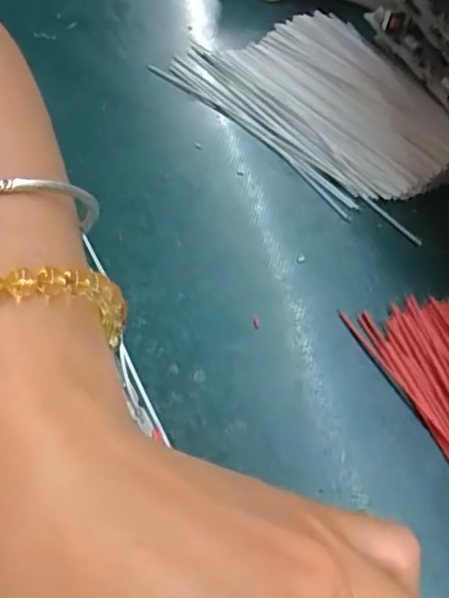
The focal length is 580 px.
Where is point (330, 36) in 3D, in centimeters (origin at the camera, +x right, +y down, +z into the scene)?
(6.3, -15.7, 33.6)

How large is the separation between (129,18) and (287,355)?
25.5cm

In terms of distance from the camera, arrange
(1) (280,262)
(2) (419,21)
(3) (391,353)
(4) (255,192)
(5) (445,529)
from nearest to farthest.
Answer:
(5) (445,529) < (3) (391,353) < (1) (280,262) < (4) (255,192) < (2) (419,21)

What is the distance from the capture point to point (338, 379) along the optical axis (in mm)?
216

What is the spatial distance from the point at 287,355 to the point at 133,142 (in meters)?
0.139

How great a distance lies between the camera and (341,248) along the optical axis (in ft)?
0.825

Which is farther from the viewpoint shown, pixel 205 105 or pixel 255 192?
pixel 205 105

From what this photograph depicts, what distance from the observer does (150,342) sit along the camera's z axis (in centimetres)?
22.0

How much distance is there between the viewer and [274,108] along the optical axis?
0.309 metres

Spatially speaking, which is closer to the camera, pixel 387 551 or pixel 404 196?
pixel 387 551

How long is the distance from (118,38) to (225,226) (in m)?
0.165

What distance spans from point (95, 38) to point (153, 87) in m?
0.062

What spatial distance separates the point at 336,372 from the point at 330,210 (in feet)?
0.276

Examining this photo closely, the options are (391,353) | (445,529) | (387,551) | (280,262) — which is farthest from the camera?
(280,262)

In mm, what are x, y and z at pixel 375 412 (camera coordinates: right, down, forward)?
(54, 41, 208)

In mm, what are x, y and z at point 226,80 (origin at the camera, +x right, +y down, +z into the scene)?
(1, -125, 323)

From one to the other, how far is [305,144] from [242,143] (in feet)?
0.106

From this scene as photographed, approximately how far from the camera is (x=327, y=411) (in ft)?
0.687

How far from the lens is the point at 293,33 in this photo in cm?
33.4

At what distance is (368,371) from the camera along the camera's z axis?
0.218m

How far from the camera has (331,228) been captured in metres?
0.259

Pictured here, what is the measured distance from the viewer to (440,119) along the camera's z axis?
11.26 inches

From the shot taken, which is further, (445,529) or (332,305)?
(332,305)
